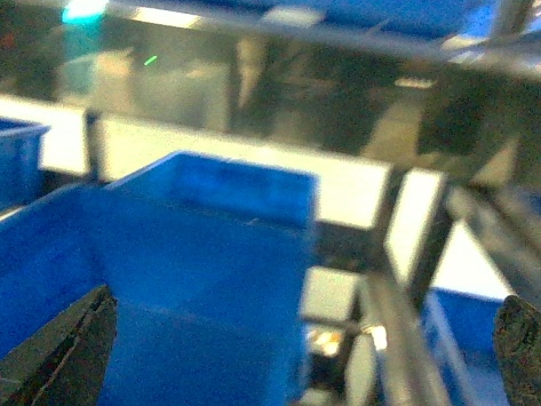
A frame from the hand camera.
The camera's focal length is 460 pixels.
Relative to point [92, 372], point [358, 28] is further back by 4.8 inches.
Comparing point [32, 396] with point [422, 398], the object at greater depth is point [422, 398].
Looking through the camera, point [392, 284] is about 34.2 inches away.
